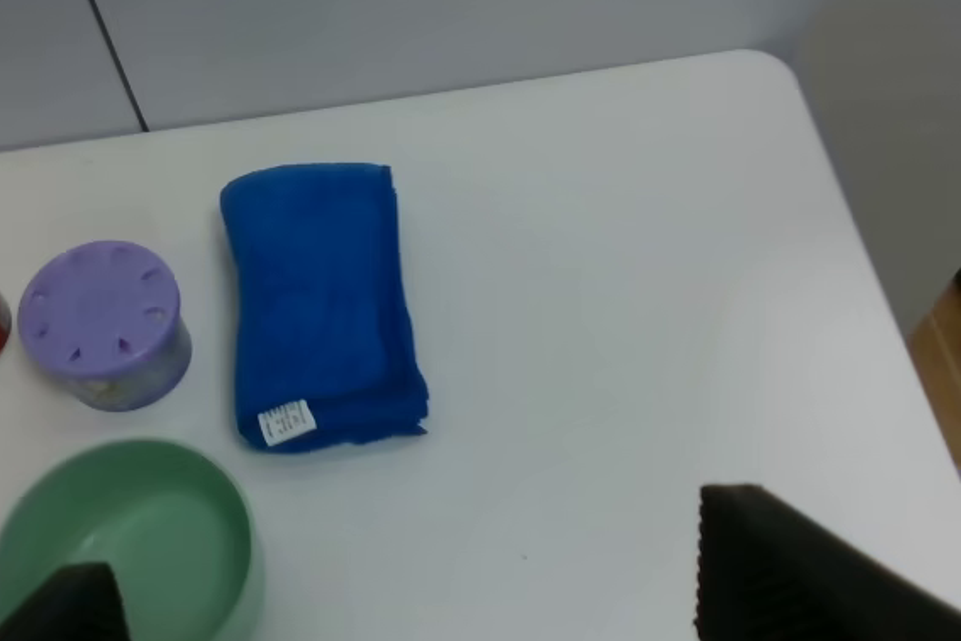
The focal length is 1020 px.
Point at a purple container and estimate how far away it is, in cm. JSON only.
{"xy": [102, 326], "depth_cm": 50.0}
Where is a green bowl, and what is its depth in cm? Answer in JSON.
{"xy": [124, 558], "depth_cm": 49.3}
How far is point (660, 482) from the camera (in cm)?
50.7
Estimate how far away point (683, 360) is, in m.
0.542
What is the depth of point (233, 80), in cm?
62.8
